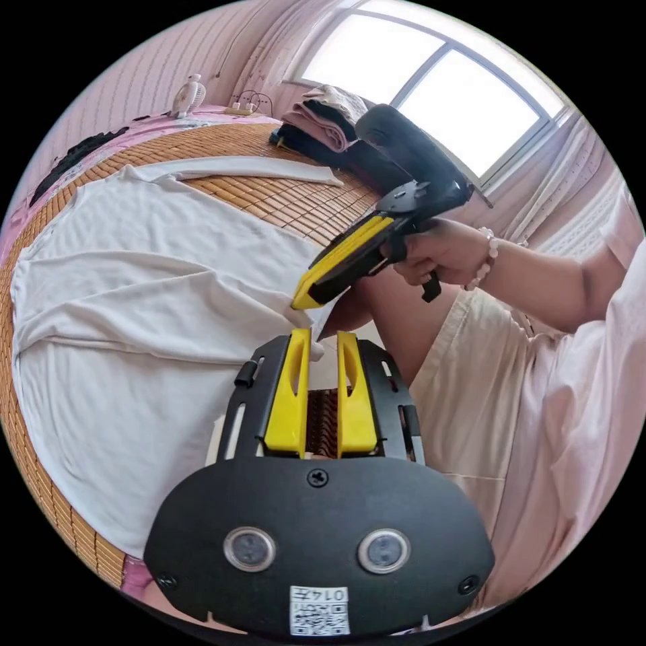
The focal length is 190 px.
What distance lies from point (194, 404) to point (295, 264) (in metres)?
0.197

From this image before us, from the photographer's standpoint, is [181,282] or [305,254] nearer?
[181,282]

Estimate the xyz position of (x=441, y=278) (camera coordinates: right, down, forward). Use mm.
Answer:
(121, -52, 171)

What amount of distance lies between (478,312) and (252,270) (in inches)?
11.18

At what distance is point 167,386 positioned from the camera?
0.128 meters

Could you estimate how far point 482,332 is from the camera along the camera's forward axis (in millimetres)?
176

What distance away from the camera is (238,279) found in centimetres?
19.4

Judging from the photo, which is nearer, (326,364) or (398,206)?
(398,206)

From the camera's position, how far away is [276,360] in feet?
0.306

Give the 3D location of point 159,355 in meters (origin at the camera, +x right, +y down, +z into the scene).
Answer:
(-0.148, 0.024, 0.131)

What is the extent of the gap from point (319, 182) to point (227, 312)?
0.436 m

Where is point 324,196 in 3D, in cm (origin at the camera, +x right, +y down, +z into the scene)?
(-0.1, -30.5, 37.8)

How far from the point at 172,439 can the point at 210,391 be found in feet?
0.185

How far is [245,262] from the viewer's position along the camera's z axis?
8.32 inches

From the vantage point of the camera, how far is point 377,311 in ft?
1.051

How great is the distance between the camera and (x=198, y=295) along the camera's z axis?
17.0cm

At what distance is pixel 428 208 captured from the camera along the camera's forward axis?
0.113 m

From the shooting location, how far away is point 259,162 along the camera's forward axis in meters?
0.343

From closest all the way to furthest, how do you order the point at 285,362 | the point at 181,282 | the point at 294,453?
the point at 294,453 → the point at 285,362 → the point at 181,282

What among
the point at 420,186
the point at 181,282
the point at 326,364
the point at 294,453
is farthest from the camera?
the point at 326,364

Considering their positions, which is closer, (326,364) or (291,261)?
(291,261)

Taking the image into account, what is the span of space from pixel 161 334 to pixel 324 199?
406 millimetres

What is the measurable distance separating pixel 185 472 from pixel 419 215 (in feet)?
0.914
